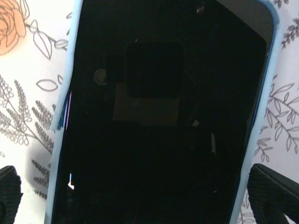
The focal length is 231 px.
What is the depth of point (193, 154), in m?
0.10
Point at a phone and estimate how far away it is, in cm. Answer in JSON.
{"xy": [160, 128], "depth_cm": 9.6}
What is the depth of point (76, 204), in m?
0.10
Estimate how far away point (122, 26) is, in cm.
9.3
